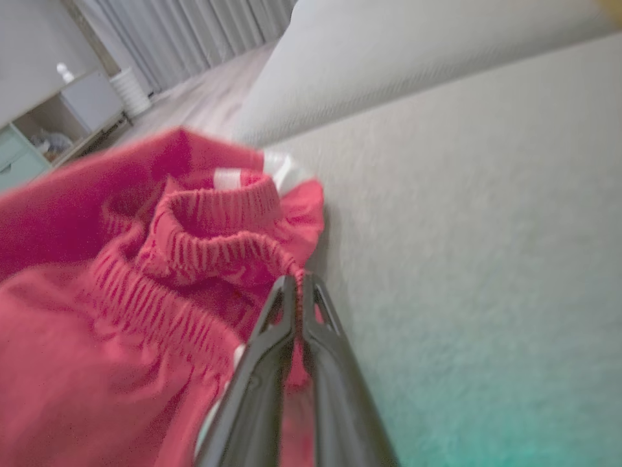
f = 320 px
From where the picture was taken, the spot at pixel (385, 27) is about 54 cm away.
From where the picture was taken, the spot at pixel (541, 335) is about 11 cm away.
From where the picture was taken, the spot at pixel (401, 42) is about 48 cm away.
From where the picture was taken, the spot at pixel (473, 206) is about 16 cm away.
From where the picture was taken, the spot at pixel (544, 244) is about 13 cm away.
From where the picture was taken, the spot at pixel (227, 78) is about 266 cm away.
